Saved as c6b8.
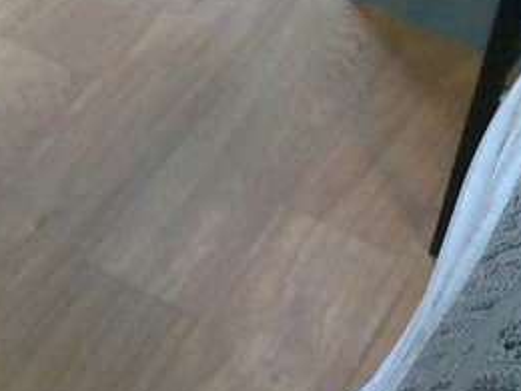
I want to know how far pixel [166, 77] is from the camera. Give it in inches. 36.7 in
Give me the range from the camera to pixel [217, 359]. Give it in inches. 28.1 in
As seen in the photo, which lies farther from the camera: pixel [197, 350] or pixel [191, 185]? Pixel [191, 185]
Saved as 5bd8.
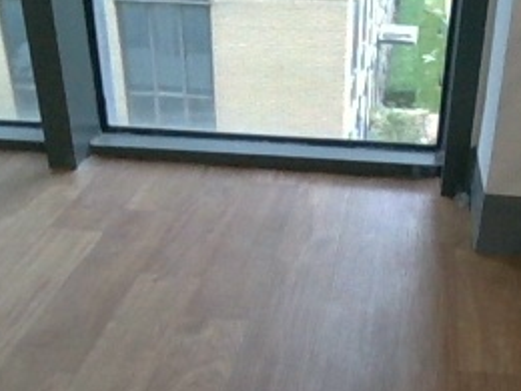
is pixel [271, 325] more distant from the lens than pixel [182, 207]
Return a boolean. False
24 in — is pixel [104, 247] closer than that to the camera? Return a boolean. False
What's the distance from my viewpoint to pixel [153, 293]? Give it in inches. 46.4 in
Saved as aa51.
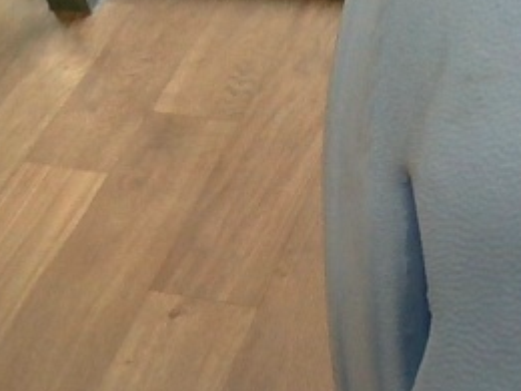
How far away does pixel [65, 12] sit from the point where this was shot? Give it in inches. 47.7 in
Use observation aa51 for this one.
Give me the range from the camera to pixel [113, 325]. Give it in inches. 30.3 in
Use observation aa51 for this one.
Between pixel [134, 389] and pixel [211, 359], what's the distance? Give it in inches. 2.9 in
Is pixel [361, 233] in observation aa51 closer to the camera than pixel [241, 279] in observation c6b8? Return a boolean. True
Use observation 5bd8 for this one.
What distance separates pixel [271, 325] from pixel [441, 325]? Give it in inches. 9.3 in
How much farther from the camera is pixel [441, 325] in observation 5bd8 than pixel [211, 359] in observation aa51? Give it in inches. 14.4 in
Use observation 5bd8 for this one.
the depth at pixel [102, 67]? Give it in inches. 67.1 in
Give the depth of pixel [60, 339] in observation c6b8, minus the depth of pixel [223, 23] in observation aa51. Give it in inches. -15.3 in
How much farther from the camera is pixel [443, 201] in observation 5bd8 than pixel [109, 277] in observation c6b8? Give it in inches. 27.4 in
